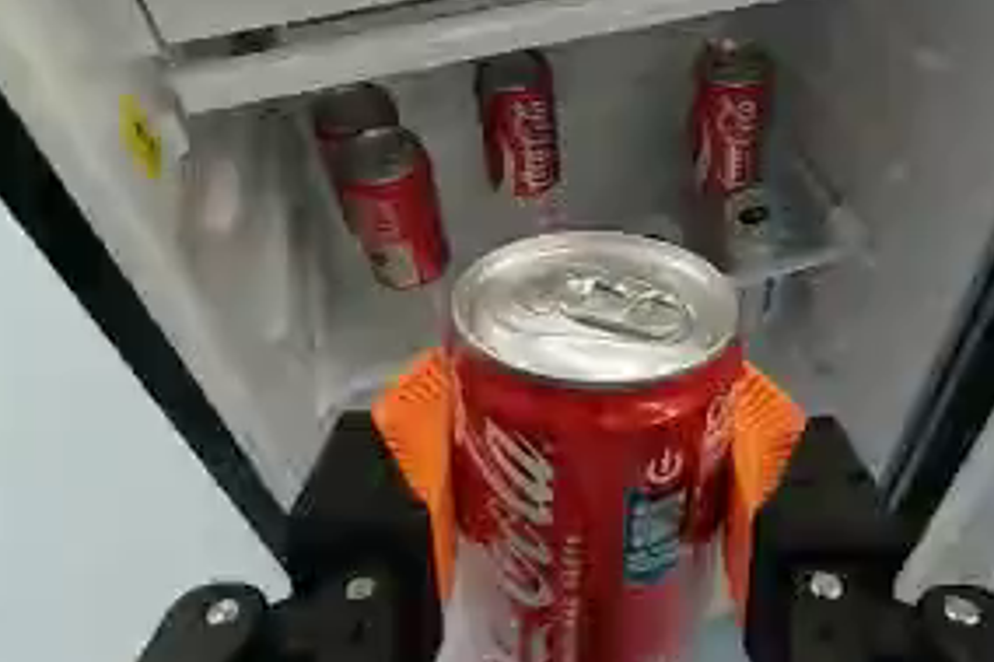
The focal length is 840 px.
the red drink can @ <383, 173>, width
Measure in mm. 56 mm
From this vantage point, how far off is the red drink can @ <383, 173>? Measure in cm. 52.8 cm
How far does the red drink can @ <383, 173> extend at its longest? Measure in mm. 112 mm
